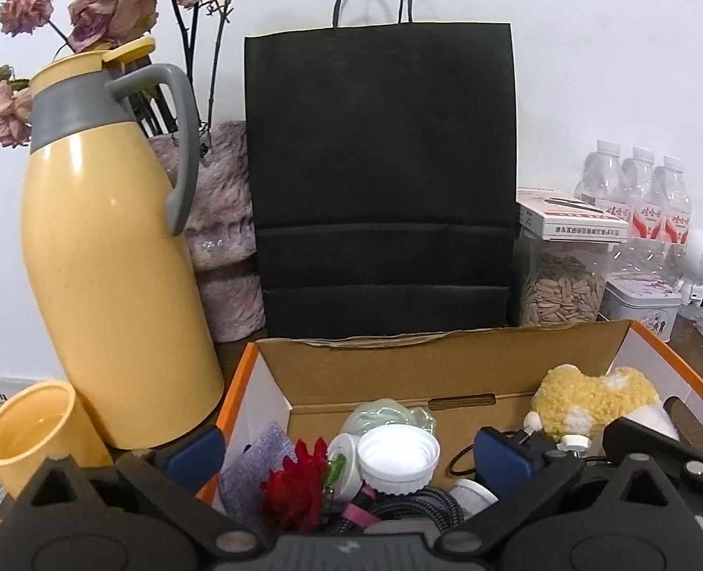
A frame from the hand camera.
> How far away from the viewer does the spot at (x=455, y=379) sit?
293 mm
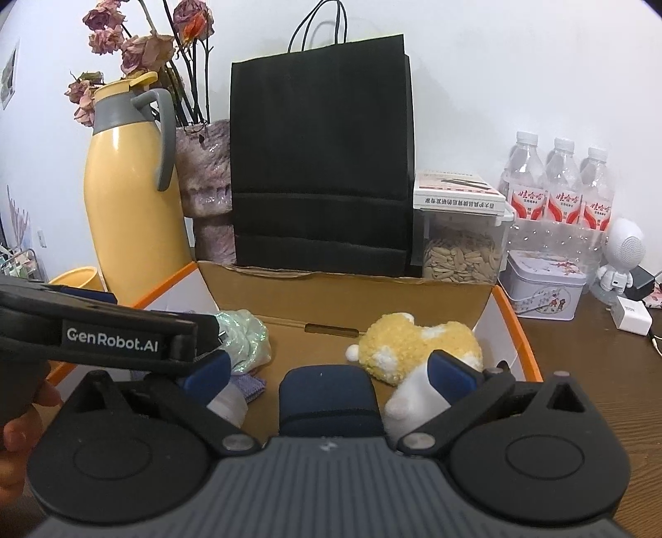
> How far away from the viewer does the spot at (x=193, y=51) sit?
296 mm
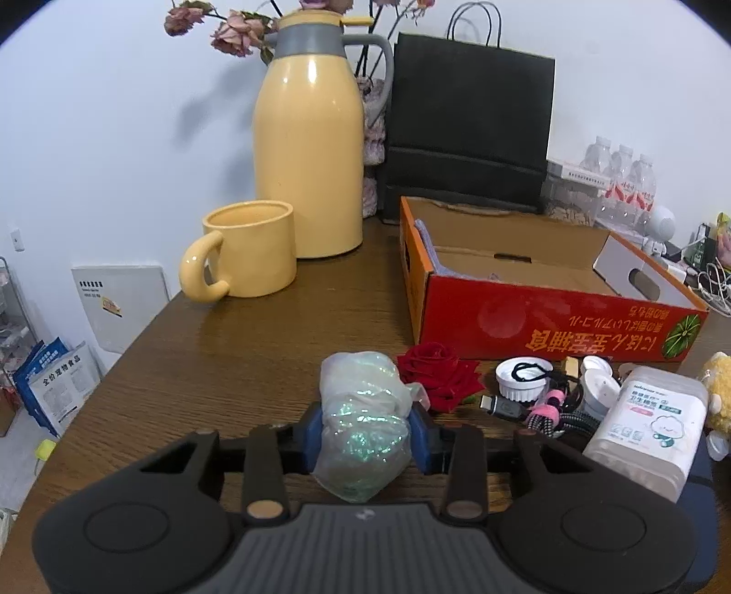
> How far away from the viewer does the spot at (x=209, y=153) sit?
586 mm
